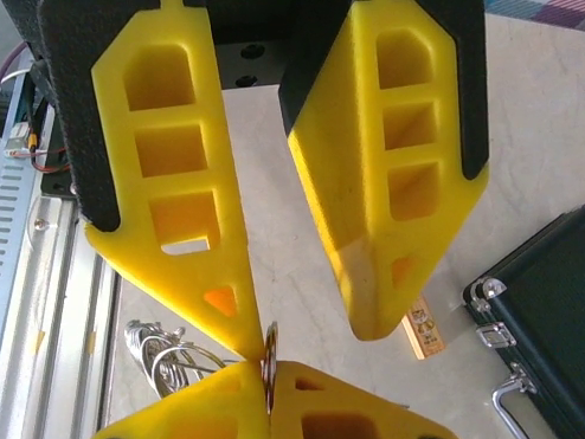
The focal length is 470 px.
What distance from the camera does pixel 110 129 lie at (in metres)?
0.072

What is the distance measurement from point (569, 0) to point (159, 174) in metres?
0.909

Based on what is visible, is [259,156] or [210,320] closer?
[210,320]

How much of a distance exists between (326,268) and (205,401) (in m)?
0.432

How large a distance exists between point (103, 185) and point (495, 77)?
703 mm

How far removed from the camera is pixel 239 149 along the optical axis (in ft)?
1.714

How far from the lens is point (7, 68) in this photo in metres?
0.473

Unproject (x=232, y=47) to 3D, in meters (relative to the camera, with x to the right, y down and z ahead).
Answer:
(-0.016, -0.044, 0.119)

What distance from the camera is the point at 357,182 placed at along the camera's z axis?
0.092 m

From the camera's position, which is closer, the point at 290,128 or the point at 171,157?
the point at 171,157

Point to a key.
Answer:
(270,343)

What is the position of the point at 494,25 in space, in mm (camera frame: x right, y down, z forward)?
(301, -291, 709)

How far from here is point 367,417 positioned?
7.1 centimetres

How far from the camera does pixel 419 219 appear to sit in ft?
0.296

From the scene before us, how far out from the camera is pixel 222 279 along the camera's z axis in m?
0.081

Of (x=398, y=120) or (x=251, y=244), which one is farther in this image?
(x=251, y=244)

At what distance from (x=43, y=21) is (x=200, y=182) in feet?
0.114

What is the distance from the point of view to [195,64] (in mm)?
75
